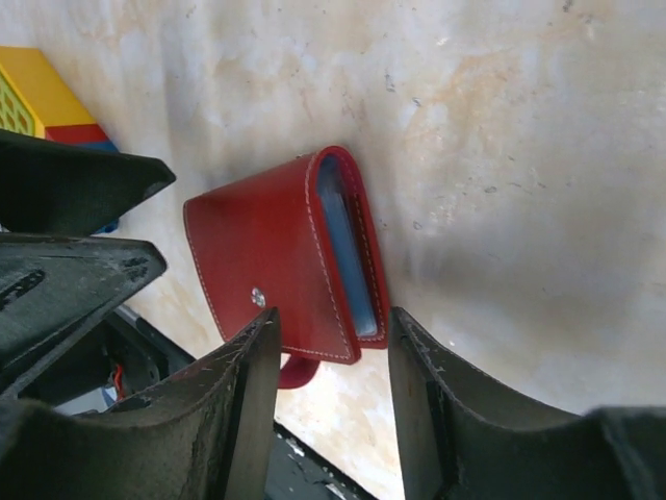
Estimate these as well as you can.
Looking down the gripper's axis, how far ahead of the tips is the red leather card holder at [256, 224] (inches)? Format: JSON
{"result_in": 1.5}
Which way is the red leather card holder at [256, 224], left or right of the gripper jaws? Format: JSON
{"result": "left"}
